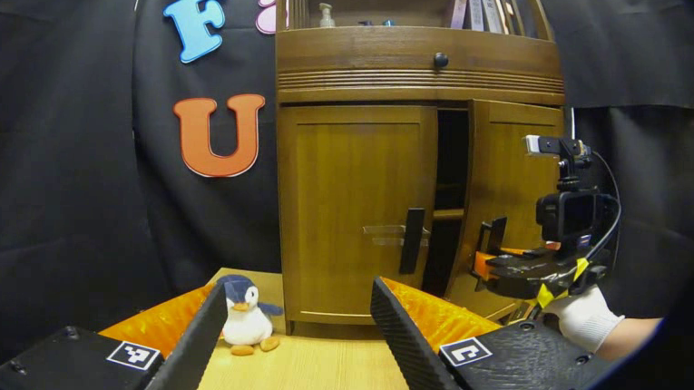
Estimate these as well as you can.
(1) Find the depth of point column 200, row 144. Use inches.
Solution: 33.0 in
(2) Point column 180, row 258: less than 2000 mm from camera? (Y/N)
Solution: Y
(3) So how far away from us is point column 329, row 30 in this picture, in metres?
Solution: 0.408 m
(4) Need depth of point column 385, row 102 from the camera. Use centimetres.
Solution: 43.9 cm
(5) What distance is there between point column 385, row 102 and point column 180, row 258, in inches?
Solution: 37.9 in
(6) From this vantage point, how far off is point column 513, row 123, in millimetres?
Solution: 411 mm
